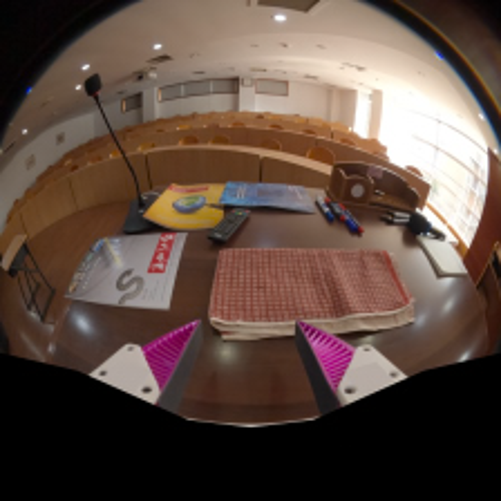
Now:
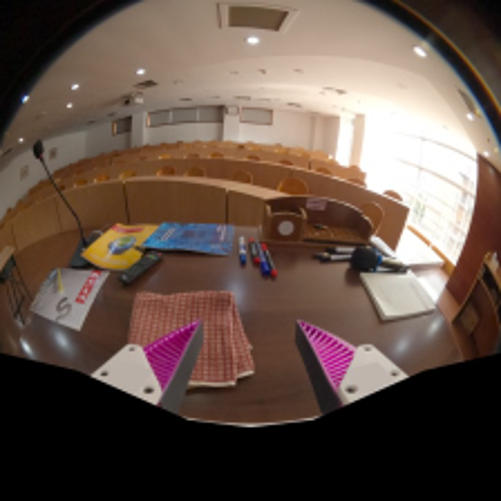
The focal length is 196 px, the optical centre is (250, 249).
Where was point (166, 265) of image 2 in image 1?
[254, 222]
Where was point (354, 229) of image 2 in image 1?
[402, 198]
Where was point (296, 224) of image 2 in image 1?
[366, 188]
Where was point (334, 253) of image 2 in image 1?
[395, 217]
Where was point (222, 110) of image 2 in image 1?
[237, 82]
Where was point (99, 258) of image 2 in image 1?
[168, 218]
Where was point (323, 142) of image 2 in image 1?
[340, 113]
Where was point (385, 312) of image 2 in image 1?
[442, 268]
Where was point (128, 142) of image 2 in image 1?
[140, 117]
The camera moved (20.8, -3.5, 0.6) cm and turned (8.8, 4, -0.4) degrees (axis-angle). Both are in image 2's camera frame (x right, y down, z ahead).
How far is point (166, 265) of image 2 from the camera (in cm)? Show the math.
Match in image 1: (254, 222)
Lens distortion: too large to triangulate
Depth by eye: about 49.5 cm
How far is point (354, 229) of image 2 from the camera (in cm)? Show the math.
Match in image 1: (402, 198)
Lens distortion: too large to triangulate
Depth by eye: about 70.8 cm
